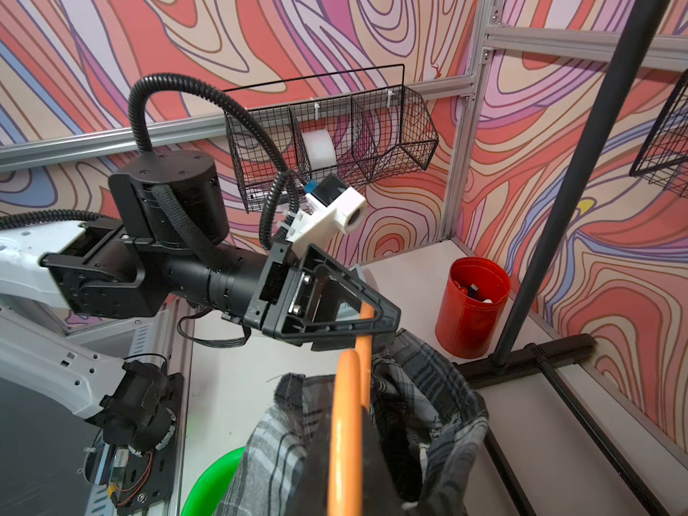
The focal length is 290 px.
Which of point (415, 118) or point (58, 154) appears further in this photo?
point (415, 118)

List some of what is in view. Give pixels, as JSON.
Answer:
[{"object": "orange hanger", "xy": [344, 424]}]

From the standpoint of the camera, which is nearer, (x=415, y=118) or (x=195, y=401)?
(x=195, y=401)

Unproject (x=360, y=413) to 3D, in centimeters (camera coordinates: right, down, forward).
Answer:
(0.4, 3.5, 7.0)

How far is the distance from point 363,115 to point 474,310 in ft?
1.38

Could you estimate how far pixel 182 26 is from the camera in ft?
1.51

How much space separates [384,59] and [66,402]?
72.3 centimetres

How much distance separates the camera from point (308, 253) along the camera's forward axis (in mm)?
210

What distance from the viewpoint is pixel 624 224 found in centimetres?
46.5

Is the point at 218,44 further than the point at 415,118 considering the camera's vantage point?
No

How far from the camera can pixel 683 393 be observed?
1.419ft

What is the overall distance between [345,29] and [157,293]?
20.95 inches

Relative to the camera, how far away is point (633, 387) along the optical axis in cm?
49.7

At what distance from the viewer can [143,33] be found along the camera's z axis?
1.481 ft

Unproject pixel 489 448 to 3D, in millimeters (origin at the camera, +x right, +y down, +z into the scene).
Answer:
(217, 264, 425)

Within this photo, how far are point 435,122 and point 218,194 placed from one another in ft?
2.02

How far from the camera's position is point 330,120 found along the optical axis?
1.932ft

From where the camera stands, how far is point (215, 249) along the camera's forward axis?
23.2 cm
